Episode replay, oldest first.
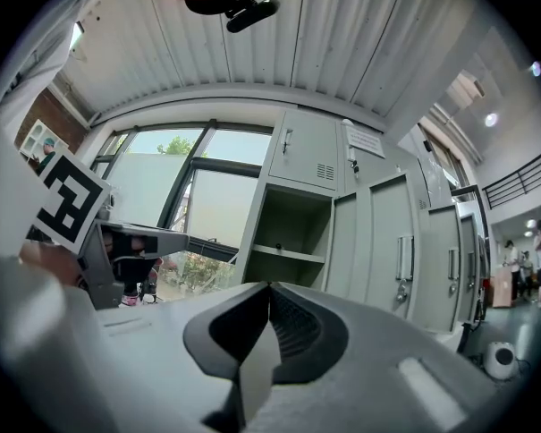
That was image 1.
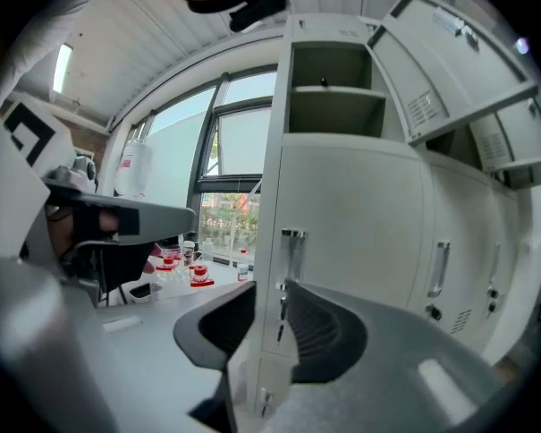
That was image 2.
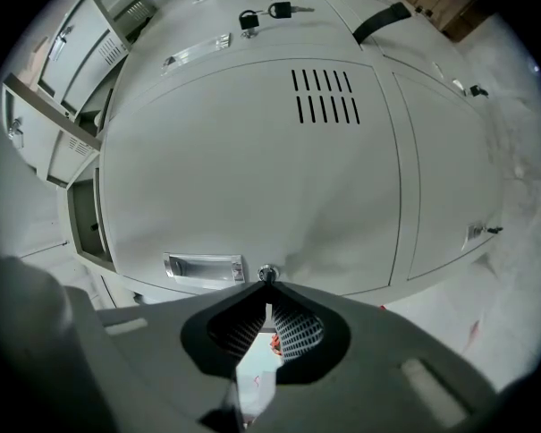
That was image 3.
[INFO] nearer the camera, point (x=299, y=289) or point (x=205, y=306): Point (x=205, y=306).
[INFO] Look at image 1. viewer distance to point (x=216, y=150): 1.43 m.
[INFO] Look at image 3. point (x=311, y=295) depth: 0.08 m.
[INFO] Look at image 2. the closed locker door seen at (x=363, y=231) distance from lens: 0.18 m.
